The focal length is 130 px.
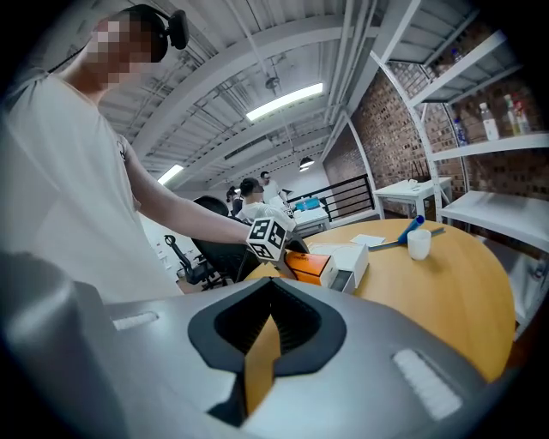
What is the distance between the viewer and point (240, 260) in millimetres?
848

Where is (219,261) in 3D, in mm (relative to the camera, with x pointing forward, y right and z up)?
(902, -417, -330)

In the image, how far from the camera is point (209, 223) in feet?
1.06

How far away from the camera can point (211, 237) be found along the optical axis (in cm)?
33.2

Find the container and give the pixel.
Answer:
[352, 261]

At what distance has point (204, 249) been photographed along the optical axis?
899 mm

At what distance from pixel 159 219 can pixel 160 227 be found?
4.37 m

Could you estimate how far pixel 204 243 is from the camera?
2.893ft

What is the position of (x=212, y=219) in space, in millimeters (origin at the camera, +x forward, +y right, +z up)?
(330, -169, -5)

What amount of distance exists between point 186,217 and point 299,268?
306mm

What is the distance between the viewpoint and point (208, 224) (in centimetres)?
32.2

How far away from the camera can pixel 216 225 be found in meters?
0.33

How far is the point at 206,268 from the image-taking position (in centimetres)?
164.4

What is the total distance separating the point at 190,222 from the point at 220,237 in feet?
0.28

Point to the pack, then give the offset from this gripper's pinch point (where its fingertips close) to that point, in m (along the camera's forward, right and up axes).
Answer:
(311, 263), offset (0.150, 0.084, -0.044)
